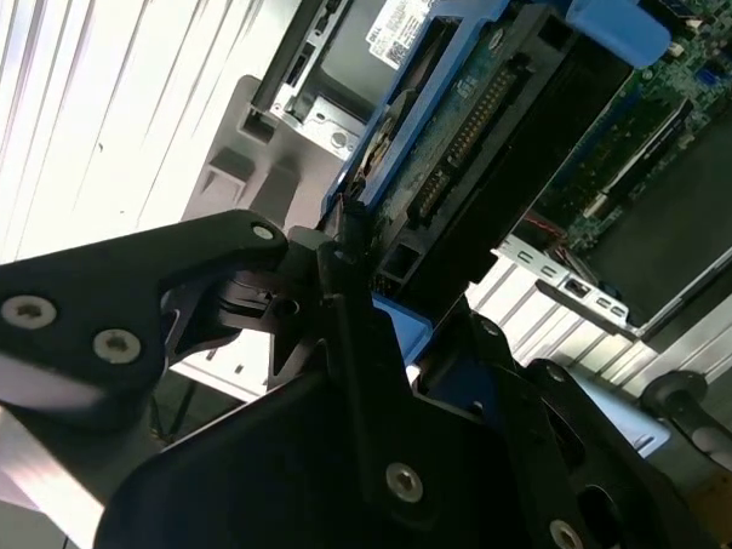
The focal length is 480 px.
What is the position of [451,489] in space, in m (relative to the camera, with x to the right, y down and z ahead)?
(0.014, 0.034, 0.077)

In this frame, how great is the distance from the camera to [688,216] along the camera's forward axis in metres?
0.40

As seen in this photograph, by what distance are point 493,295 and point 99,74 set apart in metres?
0.46

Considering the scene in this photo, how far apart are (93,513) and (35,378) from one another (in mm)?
19

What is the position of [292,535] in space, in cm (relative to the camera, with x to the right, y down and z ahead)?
(-0.9, 3.3, 6.1)

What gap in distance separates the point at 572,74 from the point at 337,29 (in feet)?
0.69

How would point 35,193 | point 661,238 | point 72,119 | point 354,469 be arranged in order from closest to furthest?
1. point 354,469
2. point 661,238
3. point 72,119
4. point 35,193

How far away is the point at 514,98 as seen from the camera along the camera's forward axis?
4.30 inches

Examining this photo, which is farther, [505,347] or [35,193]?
[35,193]

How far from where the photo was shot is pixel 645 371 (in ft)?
2.04

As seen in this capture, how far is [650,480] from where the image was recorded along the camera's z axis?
3.88 inches

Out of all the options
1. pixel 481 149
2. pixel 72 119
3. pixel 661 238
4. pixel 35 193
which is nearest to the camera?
pixel 481 149

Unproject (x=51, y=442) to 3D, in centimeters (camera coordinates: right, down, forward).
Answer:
(-4.3, 2.3, 6.4)

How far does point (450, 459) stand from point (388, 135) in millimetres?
126

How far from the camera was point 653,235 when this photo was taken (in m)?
0.43

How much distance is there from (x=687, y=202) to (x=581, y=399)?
37.7 cm

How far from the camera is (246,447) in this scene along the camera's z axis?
6.9 cm

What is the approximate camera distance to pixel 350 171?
0.665 ft

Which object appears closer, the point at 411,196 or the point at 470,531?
the point at 470,531

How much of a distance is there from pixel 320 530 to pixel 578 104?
9.8 centimetres

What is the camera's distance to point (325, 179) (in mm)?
482

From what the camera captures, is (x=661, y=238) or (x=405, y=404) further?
(x=661, y=238)

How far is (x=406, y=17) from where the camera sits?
0.909 feet
